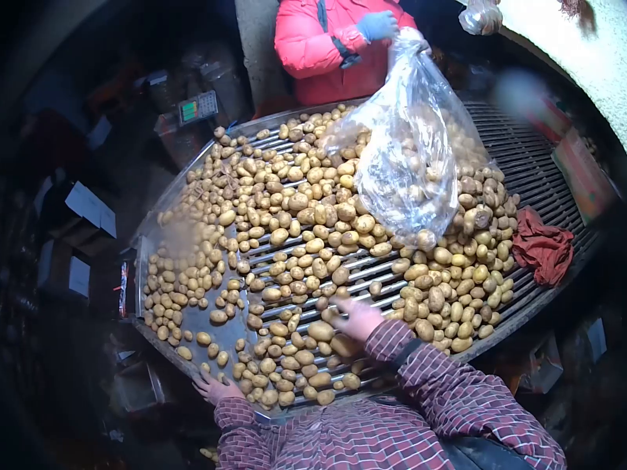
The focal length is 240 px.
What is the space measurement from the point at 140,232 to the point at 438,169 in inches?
38.89

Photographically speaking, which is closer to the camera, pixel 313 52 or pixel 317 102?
pixel 313 52

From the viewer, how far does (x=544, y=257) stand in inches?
19.83

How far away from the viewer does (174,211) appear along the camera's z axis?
0.775 m

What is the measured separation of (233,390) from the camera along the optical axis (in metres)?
0.485

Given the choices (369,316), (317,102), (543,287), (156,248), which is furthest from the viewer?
(317,102)

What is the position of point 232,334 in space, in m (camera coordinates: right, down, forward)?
(-0.225, 0.268, 0.592)

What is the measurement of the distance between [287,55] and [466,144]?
634 millimetres

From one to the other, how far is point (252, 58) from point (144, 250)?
1.343 metres

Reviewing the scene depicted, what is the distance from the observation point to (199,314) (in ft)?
2.101

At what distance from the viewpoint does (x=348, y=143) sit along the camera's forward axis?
71.9 centimetres

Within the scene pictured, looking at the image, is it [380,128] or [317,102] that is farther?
[317,102]

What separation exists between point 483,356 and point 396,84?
3.714 ft

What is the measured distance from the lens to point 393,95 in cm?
55.0

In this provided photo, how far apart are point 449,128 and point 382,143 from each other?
33.5 cm

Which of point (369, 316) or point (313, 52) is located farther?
point (313, 52)

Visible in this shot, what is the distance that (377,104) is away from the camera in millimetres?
577

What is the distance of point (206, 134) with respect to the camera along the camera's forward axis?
4.571 feet

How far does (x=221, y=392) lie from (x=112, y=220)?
2.043 metres

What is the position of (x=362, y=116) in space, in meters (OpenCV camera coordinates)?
(0.123, -0.312, 0.572)

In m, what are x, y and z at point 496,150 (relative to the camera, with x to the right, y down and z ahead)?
(0.792, -0.371, 0.780)

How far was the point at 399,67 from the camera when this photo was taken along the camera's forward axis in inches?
21.05

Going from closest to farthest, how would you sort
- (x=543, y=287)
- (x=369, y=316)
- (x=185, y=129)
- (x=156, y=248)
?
(x=369, y=316) < (x=543, y=287) < (x=156, y=248) < (x=185, y=129)
